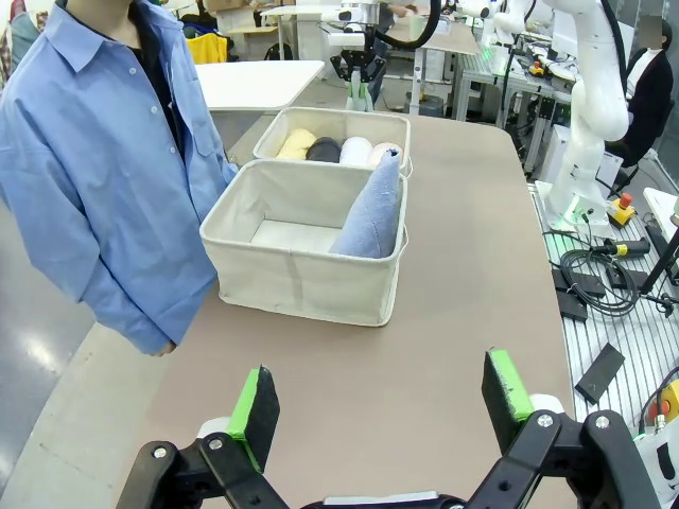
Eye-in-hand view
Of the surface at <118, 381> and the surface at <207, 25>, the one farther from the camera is the surface at <207, 25>.
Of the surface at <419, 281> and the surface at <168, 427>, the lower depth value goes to the surface at <168, 427>.
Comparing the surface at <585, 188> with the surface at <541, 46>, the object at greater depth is the surface at <541, 46>.
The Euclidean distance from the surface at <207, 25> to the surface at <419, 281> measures four hundred seventy-five centimetres.
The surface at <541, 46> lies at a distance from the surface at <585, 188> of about two hundred fifty centimetres.
